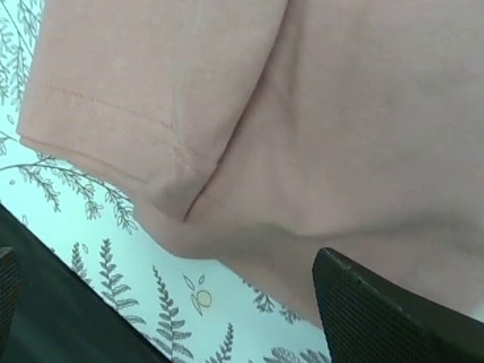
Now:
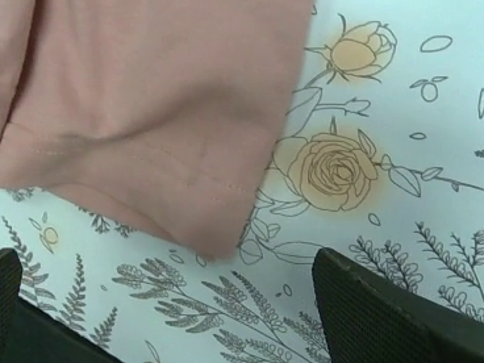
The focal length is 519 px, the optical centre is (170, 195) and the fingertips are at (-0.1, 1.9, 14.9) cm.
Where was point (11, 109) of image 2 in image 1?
[208, 182]
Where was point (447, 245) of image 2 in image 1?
out of view
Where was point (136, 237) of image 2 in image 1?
[301, 325]
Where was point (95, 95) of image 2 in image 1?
[303, 187]
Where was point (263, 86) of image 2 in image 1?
out of view
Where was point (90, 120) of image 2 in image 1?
[294, 213]
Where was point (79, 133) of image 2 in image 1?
[282, 225]
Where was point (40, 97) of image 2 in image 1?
[240, 175]
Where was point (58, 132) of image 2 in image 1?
[258, 219]
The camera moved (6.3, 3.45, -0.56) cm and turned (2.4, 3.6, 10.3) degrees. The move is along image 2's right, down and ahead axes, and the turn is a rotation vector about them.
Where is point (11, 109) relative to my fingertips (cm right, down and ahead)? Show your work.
In image 1: (208, 182)
Lens distortion: small
Without the rotation = (208, 182) rotated by (-2.4, -3.6, -10.3) degrees = (175, 200)
Parallax in x = 175 − 11 = 164 px
Pixels from centre = 175 − 170 = 5 px
Depth = (focal length × move right − pixels from centre × move ahead) ÷ parallax = (519 × 6.3 − 5 × (-0.56)) ÷ 164 = (3269.7 − (-2.8)) ÷ 164 = 3272.5 ÷ 164 = 20.0 cm
Right of the camera = (x − centre x) × depth ÷ focal length = (11 − 170) × 20.0 ÷ 519 = -6.1 cm
Down from the camera = (y − centre y) × depth ÷ focal length = (109 − 195) × 20.0 ÷ 519 = -3.3 cm
Offset = (right, down, depth) − fingertips = (-6.1, -3.3, 20.0) − (-0.1, 1.9, 14.9) = (-6.0, -5.2, 5.1) cm
Between the fingers? no
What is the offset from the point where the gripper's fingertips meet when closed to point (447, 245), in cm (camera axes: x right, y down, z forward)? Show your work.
In image 1: out of view, so can't triangulate
Estimated depth ≈ 16.1 cm
Right of the camera = (x − centre x) × depth ÷ focal length = (447 − 170) × 16.1 ÷ 519 = 8.6 cm
Down from the camera = (y − centre y) × depth ÷ focal length = (245 − 195) × 16.1 ÷ 519 = 1.6 cm
Offset = (right, down, depth) − fingertips = (8.6, 1.6, 16.1) − (-0.1, 1.9, 14.9) = (8.7, -0.3, 1.2) cm
Between the fingers? no
